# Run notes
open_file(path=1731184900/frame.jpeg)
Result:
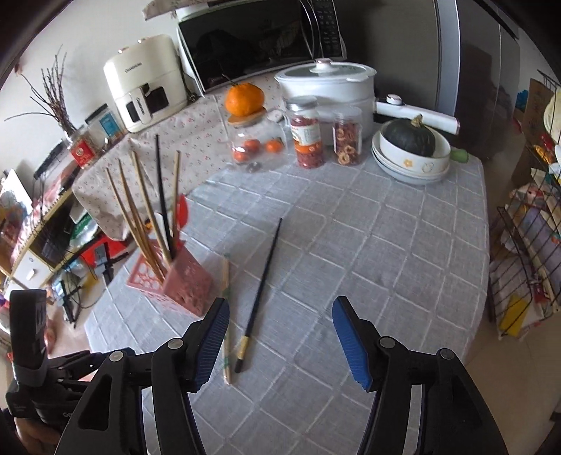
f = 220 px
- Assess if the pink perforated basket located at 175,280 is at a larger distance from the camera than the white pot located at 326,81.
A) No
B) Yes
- A
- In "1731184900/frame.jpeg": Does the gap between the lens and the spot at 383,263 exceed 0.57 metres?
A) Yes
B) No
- B
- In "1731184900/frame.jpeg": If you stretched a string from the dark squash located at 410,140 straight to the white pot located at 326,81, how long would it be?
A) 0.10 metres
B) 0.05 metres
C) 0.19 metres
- C
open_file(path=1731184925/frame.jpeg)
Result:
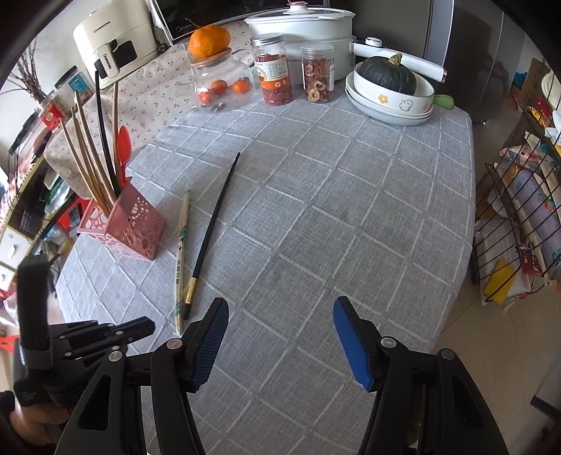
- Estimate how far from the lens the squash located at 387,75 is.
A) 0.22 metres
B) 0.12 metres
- A
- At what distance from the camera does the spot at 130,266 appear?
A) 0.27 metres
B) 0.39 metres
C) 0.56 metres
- A
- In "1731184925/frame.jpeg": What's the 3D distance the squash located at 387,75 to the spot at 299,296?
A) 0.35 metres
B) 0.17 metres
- A
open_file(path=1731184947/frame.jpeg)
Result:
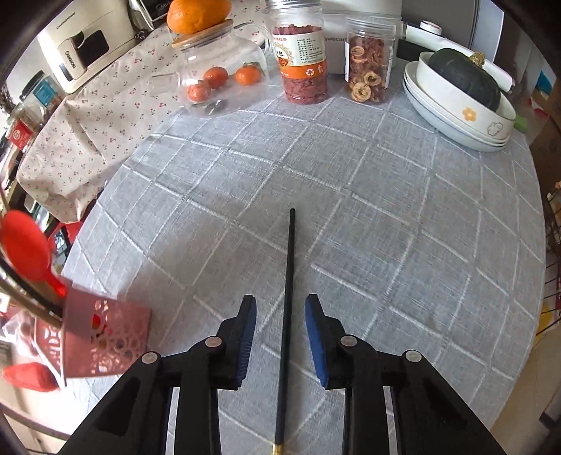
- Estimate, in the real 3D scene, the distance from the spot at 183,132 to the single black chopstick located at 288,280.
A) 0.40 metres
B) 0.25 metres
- B
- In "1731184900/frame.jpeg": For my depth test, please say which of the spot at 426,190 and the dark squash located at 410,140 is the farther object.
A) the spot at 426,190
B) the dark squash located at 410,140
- A
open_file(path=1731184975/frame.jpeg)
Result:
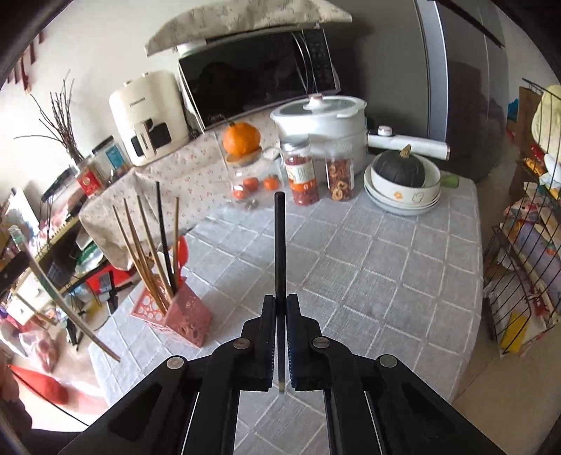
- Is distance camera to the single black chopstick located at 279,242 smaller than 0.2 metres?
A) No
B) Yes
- B
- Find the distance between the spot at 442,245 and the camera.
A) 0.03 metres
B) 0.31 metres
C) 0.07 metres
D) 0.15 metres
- B
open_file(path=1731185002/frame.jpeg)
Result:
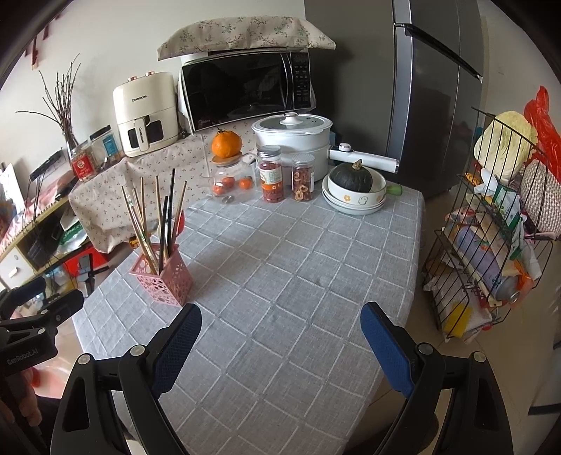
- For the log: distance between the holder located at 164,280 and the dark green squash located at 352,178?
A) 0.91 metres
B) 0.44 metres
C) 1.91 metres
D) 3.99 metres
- B
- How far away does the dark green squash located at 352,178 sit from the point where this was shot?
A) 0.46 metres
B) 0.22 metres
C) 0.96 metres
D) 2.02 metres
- A
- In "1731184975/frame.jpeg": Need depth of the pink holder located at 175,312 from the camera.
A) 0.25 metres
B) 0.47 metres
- A
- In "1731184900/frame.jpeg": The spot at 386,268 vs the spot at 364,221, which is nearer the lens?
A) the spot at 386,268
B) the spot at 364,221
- A
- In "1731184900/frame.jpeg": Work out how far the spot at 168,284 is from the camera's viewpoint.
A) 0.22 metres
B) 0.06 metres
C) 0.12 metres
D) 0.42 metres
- A
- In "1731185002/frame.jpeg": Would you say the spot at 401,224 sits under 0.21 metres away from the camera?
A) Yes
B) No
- B
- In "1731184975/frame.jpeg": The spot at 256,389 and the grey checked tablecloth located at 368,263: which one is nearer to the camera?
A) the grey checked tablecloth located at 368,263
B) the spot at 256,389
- B
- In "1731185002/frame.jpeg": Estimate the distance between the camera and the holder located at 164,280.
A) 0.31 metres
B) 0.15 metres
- A
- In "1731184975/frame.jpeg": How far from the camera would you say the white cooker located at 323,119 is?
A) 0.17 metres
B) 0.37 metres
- B
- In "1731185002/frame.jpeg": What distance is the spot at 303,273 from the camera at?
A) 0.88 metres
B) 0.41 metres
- B
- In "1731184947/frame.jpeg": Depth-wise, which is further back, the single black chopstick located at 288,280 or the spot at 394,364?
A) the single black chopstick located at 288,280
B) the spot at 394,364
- A
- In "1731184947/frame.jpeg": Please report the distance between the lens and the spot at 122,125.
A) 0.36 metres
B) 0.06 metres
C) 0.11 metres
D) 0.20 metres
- A
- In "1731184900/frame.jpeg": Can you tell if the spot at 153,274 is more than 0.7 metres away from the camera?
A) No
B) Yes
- A
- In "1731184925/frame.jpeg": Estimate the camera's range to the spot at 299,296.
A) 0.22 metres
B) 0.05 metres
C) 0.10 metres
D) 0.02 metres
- A
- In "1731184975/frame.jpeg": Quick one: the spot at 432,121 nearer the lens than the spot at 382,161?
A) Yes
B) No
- B
